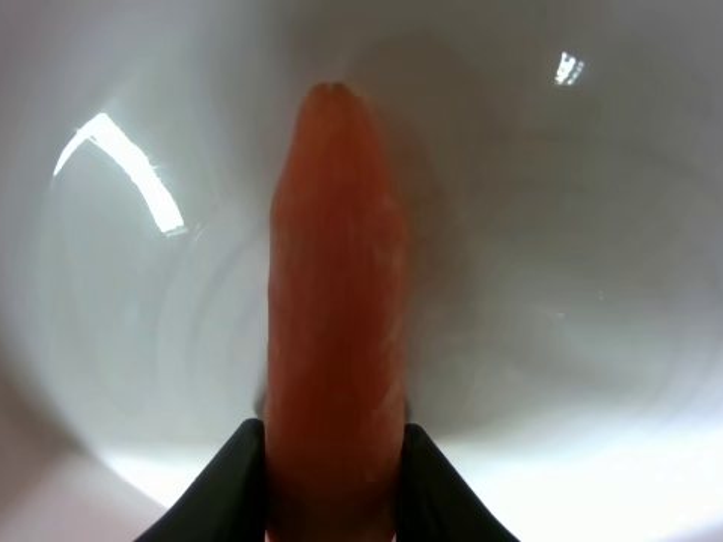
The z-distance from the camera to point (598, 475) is 10.9 cm.
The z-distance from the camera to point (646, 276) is 8.1 cm.
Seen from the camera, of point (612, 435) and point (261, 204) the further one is point (612, 435).
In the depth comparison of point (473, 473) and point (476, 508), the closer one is point (476, 508).
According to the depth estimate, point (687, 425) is 10.1 cm from the camera.
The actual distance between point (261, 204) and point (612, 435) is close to 8.5 cm.
